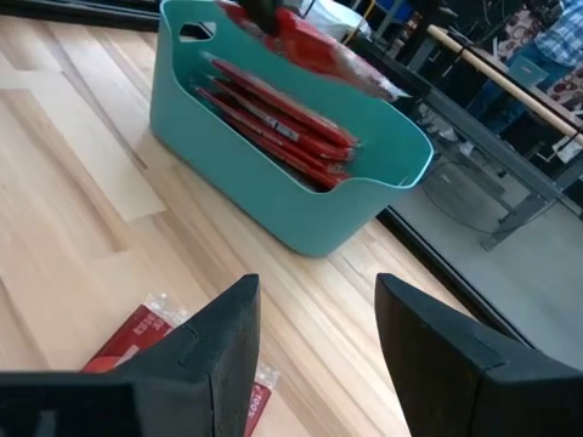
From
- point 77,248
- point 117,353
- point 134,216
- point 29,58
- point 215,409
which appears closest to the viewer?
point 215,409

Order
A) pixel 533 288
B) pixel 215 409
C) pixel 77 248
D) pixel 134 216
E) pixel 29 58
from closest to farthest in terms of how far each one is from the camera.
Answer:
pixel 215 409 < pixel 77 248 < pixel 134 216 < pixel 29 58 < pixel 533 288

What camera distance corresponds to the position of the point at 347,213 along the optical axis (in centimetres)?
33.6

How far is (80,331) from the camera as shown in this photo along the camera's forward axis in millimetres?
242

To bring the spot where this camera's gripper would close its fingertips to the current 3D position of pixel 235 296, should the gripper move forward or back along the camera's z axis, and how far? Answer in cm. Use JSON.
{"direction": "back", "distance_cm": 2.0}

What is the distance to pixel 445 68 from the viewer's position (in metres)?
2.493

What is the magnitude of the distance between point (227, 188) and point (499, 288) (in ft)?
7.533

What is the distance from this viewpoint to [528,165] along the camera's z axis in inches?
96.35

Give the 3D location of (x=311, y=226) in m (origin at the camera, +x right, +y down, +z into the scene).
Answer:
(0.018, 0.007, 0.353)

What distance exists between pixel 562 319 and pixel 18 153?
2828 mm

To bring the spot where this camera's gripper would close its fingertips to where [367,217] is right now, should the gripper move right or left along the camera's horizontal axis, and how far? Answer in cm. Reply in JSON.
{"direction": "right", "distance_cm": 5.7}

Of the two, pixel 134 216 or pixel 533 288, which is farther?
pixel 533 288

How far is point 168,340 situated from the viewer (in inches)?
2.67

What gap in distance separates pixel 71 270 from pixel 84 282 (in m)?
0.013

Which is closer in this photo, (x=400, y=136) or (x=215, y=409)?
(x=215, y=409)

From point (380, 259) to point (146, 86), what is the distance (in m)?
0.337

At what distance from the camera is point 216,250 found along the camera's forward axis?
0.342 m

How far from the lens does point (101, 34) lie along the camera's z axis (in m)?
0.493

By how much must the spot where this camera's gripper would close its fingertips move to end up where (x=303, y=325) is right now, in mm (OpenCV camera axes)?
(1, 71, 221)

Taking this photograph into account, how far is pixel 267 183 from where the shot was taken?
34.8 centimetres

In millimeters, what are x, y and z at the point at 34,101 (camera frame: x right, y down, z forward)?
(-237, -108, 359)

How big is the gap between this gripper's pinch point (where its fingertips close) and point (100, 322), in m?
0.200

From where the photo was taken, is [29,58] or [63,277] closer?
[63,277]

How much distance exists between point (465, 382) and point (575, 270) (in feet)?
11.828

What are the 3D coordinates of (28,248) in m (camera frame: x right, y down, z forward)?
(-0.178, 0.020, 0.263)

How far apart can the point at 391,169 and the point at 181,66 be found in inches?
10.14

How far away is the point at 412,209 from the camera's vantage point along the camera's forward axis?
241.2 centimetres
